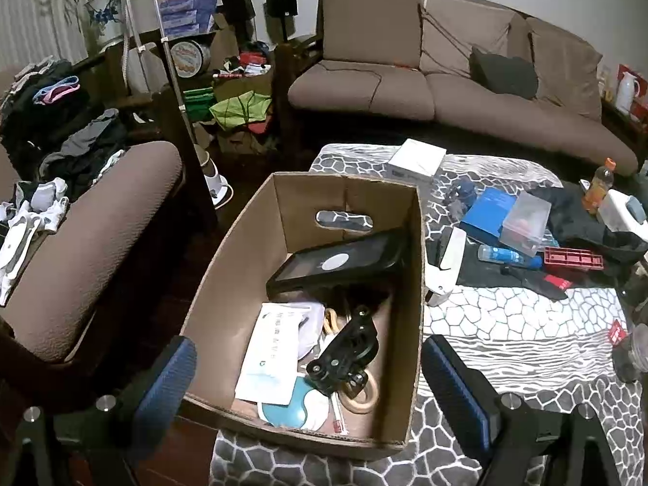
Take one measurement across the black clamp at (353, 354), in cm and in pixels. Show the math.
Actual size ≈ 9.2 cm
Edges: (321, 393), (375, 328)
Size in pixels = √((375 − 321)² + (393 − 328)²) = 85 px
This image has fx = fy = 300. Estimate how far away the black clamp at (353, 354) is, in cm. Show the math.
Depth = focal length × actual size / size in pixels = 300 × 9.2 / 85 = 32.5 cm
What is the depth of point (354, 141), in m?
1.263
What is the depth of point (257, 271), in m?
0.375
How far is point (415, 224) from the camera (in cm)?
32.9
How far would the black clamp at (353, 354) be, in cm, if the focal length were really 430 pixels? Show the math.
Depth = focal length × actual size / size in pixels = 430 × 9.2 / 85 = 46.5 cm
